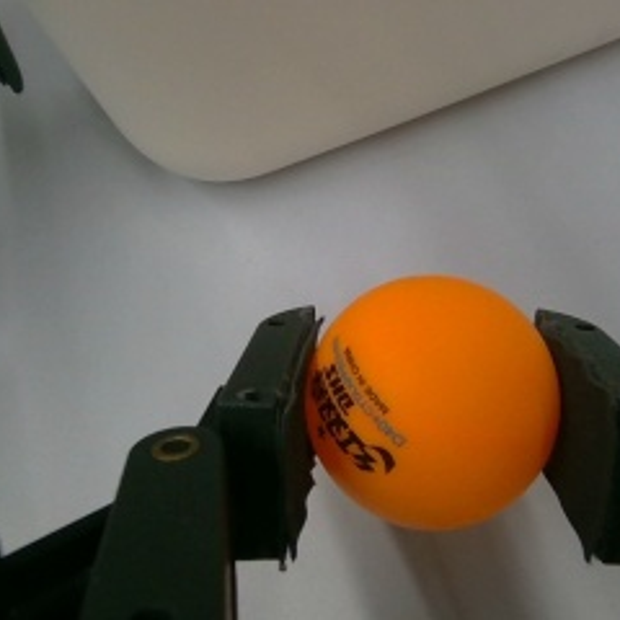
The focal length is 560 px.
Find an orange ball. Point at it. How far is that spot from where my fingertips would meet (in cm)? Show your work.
Where the fingertips would meet: at (413, 342), depth ≈ 11.2 cm
Orange ball: at (432, 391), depth ≈ 6.3 cm
Ahead = object depth - fingertip depth = 6.3 - 11.2 = -4.9 cm
Right of the fingertips ≈ -0.2 cm
Down from the fingertips ≈ 0.3 cm
Straight-line distance = sqrt(ahead^2 + right^2 + down^2) = sqrt((-4.9)^2 + (-0.2)^2 + 0.3^2) = 4.9 cm
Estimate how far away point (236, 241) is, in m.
0.161
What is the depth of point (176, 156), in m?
0.146
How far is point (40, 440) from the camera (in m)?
0.141
